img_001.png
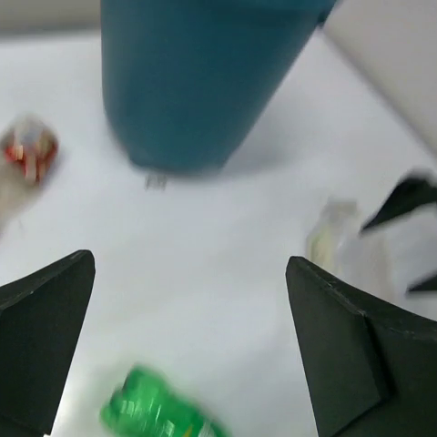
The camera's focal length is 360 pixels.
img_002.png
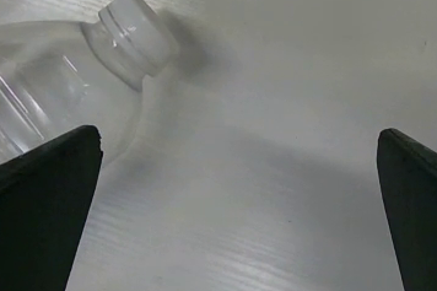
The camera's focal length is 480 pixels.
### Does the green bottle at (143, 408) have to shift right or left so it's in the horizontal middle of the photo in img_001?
Right.

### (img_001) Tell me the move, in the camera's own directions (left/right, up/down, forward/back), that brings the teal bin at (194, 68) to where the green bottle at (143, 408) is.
42 millimeters left, 297 millimeters down, 26 millimeters back.

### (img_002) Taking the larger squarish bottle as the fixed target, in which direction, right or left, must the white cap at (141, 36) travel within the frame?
Left.

